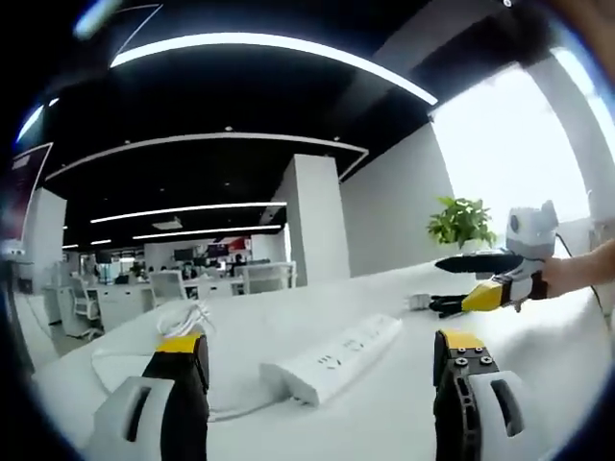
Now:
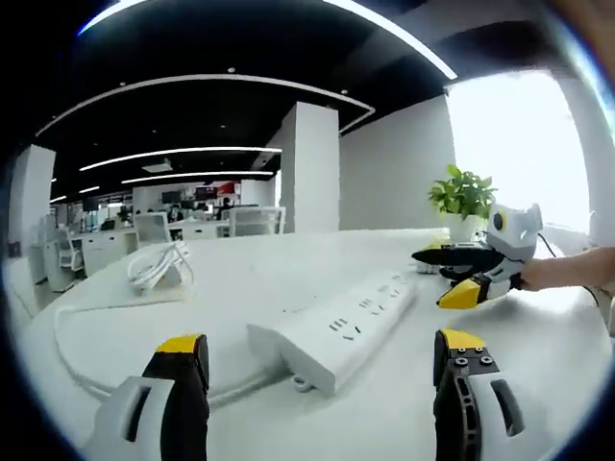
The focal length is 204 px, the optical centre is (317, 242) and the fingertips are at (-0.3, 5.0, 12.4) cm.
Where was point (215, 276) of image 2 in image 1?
[235, 329]
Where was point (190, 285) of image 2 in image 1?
[213, 337]
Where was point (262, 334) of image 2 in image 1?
[270, 368]
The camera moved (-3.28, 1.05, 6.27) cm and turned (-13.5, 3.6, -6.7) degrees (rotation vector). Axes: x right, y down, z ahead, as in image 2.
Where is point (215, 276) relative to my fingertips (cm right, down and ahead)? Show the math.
In image 1: (235, 329)
Lens distortion: too large to triangulate
Depth by eye ≈ 32.0 cm
Right of the camera ≈ -17.6 cm
Down from the camera ≈ 5.9 cm
Offset = (right, down, depth) - fingertips = (-17.6, 5.9, 32.0) - (-0.3, 5.0, 12.4) = (-17.3, 0.9, 19.6) cm
Between the fingers? no
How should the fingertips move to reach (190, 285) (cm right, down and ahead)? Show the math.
In image 1: (213, 337)
Lens distortion: too large to triangulate
Depth by eye ≈ 25.9 cm
Right of the camera ≈ -19.0 cm
Down from the camera ≈ 6.6 cm
Offset = (right, down, depth) - fingertips = (-19.0, 6.6, 25.9) - (-0.3, 5.0, 12.4) = (-18.7, 1.6, 13.5) cm
Between the fingers? no
